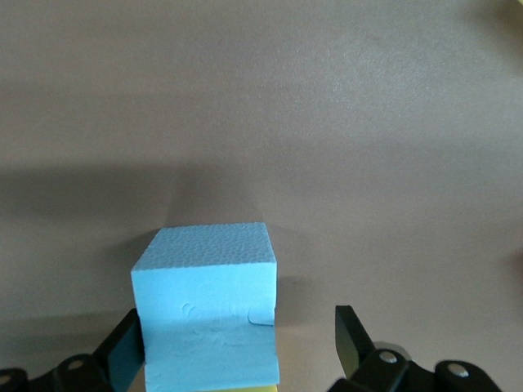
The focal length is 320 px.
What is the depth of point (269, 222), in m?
0.188
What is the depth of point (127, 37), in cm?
16.2
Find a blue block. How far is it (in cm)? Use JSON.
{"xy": [204, 279], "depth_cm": 12.8}
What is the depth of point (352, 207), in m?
0.190
